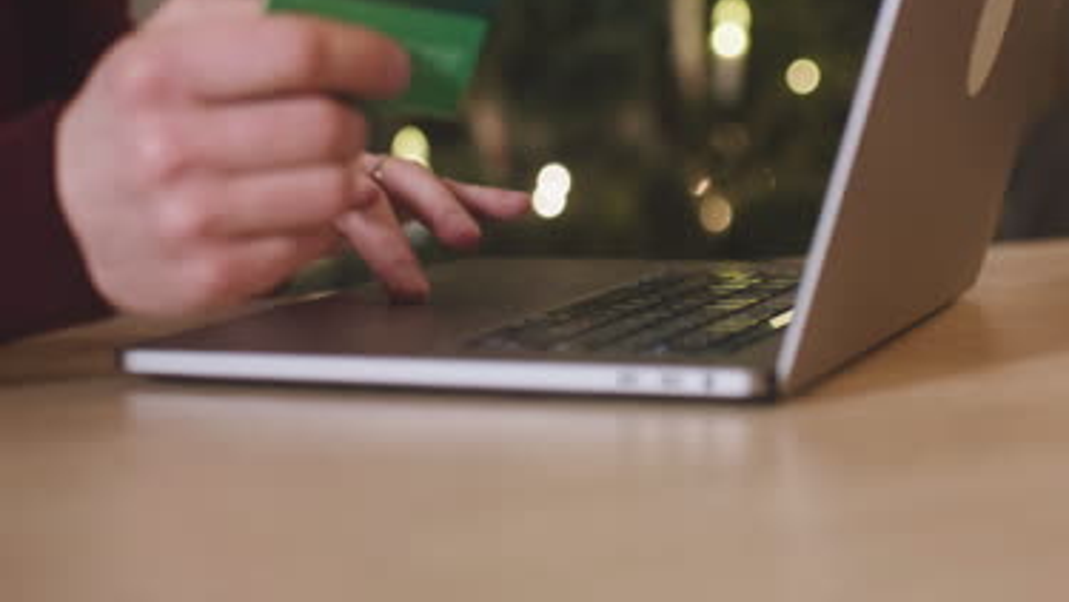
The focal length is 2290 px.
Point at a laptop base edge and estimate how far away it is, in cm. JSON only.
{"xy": [460, 372], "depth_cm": 82.0}
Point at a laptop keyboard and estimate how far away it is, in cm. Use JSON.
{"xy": [662, 318], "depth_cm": 90.1}
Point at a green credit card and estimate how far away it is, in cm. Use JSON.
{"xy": [397, 12], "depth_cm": 78.6}
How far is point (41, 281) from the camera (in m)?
0.829
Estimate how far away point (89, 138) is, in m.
0.786
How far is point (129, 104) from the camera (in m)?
0.759
